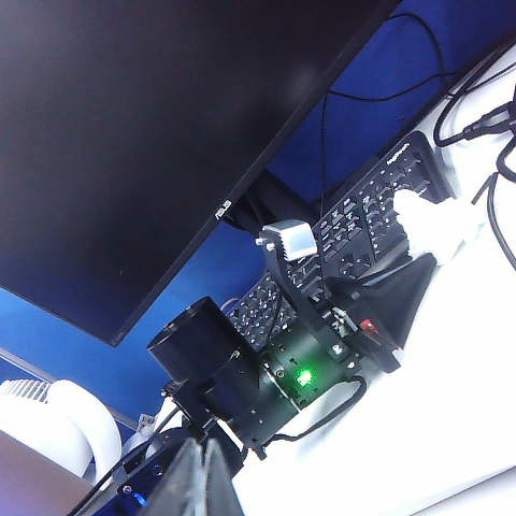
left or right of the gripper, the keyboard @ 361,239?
Easy: right.
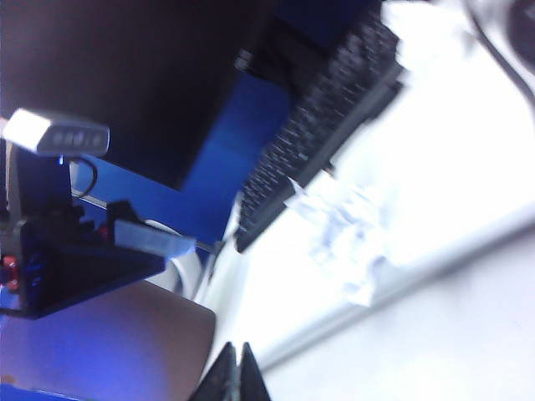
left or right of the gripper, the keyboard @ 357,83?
Easy: right.
